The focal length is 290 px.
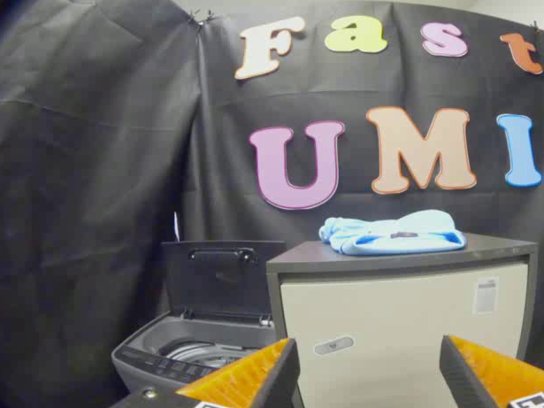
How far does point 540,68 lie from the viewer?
2.283ft

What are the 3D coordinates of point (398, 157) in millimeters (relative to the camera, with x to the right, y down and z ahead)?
(385, -172, 833)

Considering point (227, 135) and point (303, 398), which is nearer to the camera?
point (303, 398)

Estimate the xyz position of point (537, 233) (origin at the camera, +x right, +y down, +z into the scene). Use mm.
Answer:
(903, 106, 690)

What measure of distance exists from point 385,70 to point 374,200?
0.533 meters

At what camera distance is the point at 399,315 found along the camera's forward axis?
325mm

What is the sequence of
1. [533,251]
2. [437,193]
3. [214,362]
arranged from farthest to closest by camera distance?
[437,193]
[214,362]
[533,251]

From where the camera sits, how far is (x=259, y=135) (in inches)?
37.76

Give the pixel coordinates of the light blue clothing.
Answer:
[393,234]

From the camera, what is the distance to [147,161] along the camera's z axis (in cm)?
82.5

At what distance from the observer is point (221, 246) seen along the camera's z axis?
2.325ft

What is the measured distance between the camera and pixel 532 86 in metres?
0.718

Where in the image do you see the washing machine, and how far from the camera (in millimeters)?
(187, 353), 609 millimeters

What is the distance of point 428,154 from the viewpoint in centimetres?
80.7

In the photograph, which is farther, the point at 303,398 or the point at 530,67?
the point at 530,67

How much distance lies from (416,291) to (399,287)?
0.081ft

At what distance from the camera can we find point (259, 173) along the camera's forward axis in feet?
3.132

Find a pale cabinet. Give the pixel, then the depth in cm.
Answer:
(409, 371), 31.7 cm

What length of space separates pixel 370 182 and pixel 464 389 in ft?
2.726

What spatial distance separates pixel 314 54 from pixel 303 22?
0.206m
